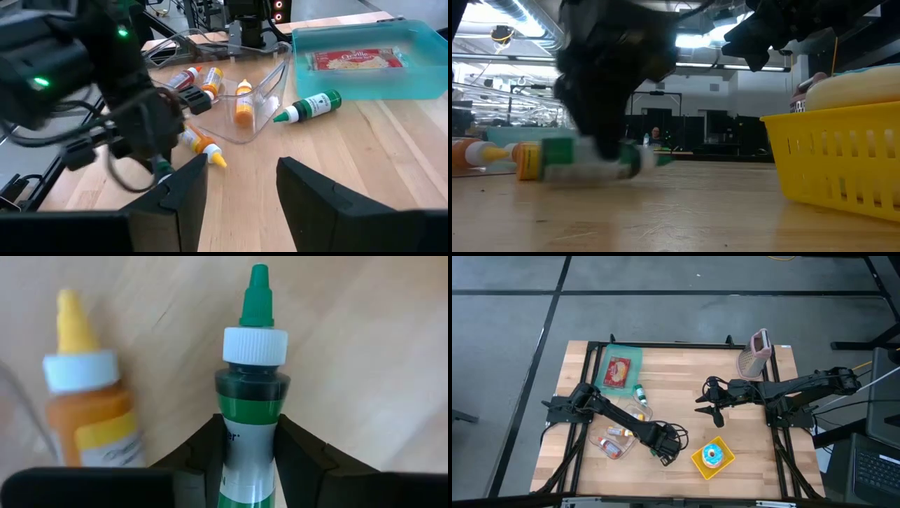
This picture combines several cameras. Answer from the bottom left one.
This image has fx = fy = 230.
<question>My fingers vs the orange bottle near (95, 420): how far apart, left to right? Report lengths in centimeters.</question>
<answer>Roughly 6.3 centimeters to the left.</answer>
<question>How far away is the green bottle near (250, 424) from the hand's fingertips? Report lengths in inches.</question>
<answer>0.8 inches.</answer>
